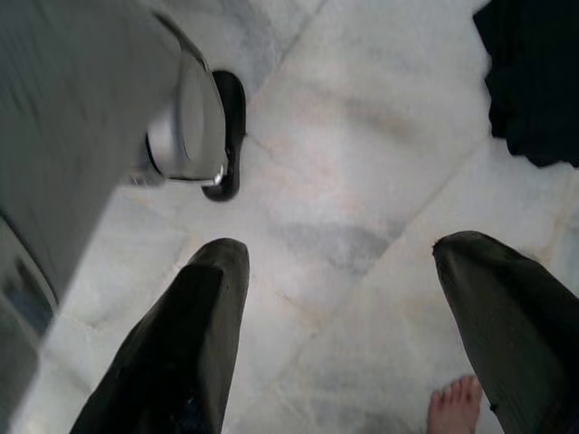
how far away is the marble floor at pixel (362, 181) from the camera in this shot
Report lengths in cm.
about 58.0 centimeters
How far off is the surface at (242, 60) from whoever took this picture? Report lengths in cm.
about 51.1 centimeters
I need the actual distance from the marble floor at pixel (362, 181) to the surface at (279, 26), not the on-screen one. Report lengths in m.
about 0.257 meters
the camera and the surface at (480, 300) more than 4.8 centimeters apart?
yes
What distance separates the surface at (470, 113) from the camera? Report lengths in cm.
about 55.5 centimeters
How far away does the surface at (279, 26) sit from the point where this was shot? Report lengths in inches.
about 19.7 inches
